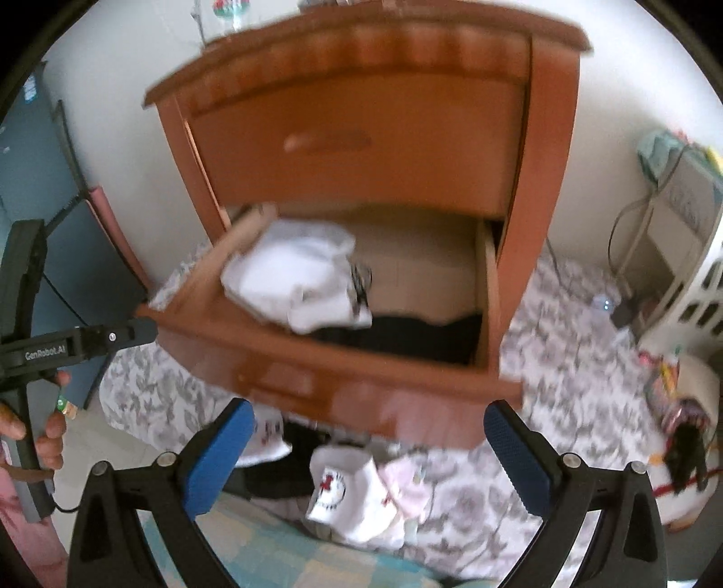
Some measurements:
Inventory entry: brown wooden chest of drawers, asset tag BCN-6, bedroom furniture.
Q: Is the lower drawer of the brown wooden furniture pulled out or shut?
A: Pulled out
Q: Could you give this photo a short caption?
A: Clothes in and around a wooden drawer
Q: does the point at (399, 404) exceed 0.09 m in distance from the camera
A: Yes
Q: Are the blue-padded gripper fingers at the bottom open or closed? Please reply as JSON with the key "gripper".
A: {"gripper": "open"}
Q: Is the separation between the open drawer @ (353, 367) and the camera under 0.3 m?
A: Yes
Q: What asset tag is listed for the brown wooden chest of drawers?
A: BCN-6
